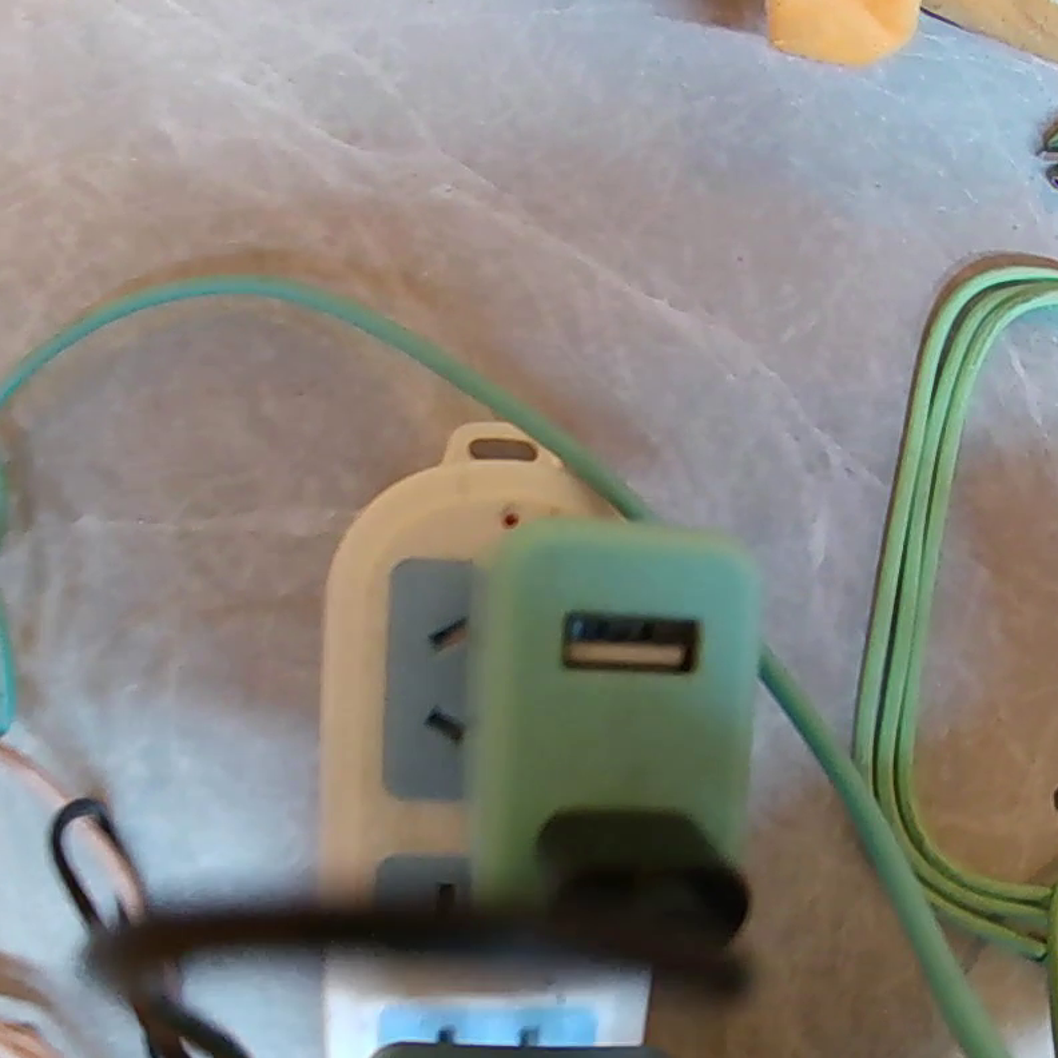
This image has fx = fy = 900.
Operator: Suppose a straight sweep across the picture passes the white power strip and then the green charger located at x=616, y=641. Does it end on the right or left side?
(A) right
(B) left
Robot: A
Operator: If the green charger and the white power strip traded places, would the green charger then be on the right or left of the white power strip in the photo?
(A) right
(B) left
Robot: B
